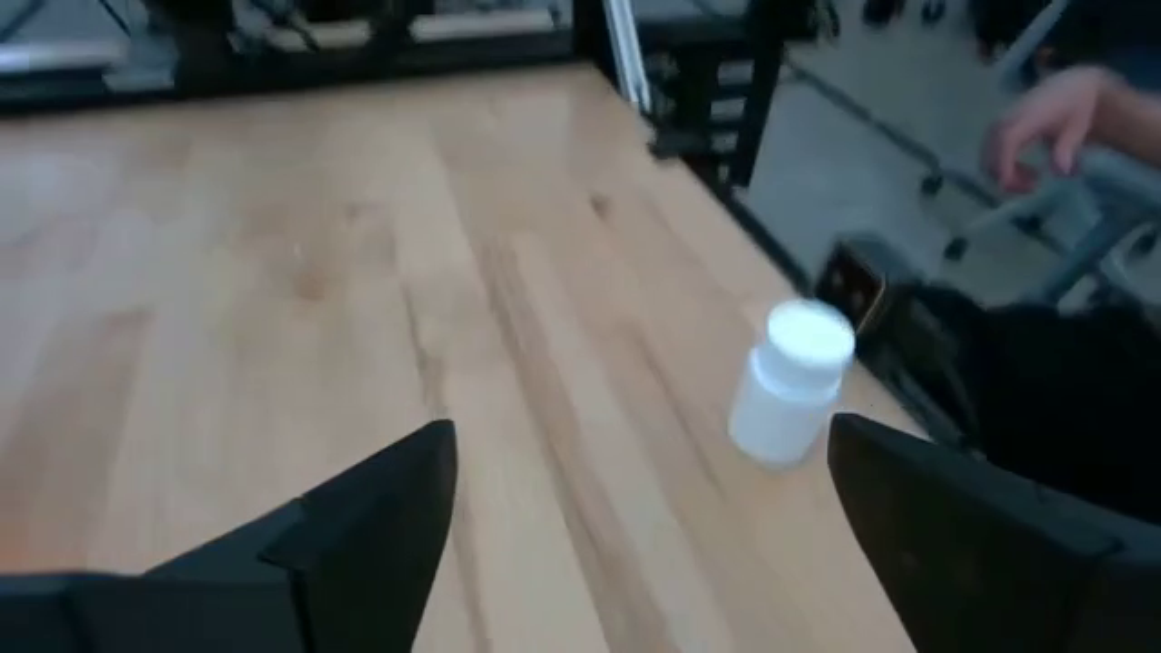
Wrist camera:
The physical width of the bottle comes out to 40 millimeters.
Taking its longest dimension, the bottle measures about 78 millimeters.
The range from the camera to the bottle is 233 millimeters.
